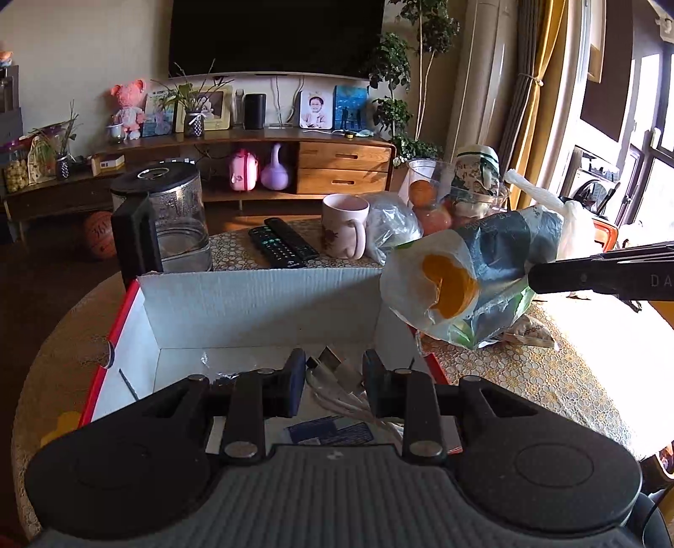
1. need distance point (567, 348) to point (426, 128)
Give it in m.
around 1.659 meters
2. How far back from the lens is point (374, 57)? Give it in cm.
around 136.1 centimeters
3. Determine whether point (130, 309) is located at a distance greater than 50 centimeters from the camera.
no
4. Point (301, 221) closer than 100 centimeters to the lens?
yes
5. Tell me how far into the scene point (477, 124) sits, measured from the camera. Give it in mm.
around 1498 millimeters
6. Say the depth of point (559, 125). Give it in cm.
around 128.7 centimeters
